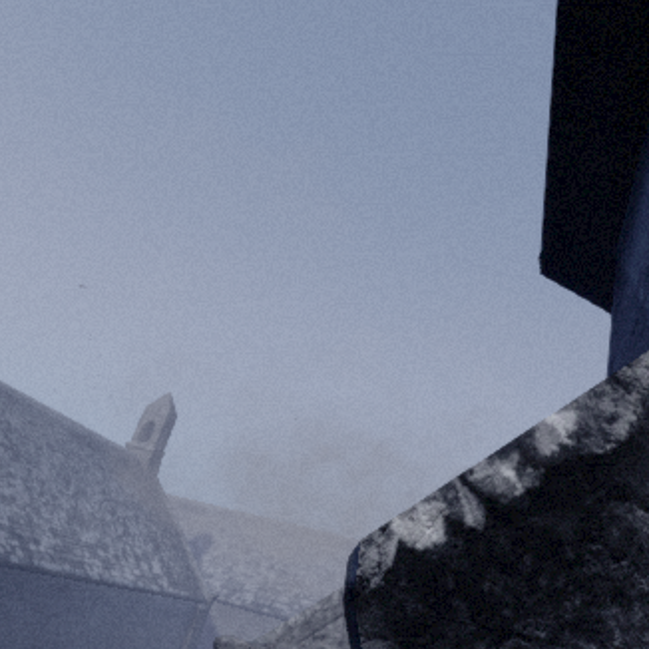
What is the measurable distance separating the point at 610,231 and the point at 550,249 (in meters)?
0.55

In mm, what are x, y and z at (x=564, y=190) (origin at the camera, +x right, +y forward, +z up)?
(1946, 4867, 1092)

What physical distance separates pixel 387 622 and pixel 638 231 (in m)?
3.43

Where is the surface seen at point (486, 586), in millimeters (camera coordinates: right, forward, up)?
(411, 1595, -642)

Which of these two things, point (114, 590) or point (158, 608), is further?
point (158, 608)

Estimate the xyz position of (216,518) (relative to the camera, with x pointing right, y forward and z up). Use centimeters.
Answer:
(-820, 5345, -1516)

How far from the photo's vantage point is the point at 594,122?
4.20m

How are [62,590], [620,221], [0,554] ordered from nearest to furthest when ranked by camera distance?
1. [620,221]
2. [0,554]
3. [62,590]

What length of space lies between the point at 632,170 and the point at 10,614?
25.1 meters

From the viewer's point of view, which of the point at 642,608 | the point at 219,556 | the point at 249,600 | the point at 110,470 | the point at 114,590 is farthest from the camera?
the point at 219,556

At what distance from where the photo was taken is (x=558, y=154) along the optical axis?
14.8ft

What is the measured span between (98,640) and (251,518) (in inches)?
1007

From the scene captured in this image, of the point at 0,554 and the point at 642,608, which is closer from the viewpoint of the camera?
the point at 642,608

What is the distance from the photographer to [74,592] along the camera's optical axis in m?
26.3

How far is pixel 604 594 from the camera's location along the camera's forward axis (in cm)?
160

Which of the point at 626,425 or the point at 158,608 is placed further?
the point at 158,608

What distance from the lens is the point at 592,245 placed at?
5.54 meters

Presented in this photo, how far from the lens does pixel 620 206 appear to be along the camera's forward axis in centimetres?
501

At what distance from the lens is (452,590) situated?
1588mm

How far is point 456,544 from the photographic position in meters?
1.63

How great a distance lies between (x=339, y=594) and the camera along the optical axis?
868cm

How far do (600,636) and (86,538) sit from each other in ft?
97.5

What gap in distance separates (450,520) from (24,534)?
26.0m
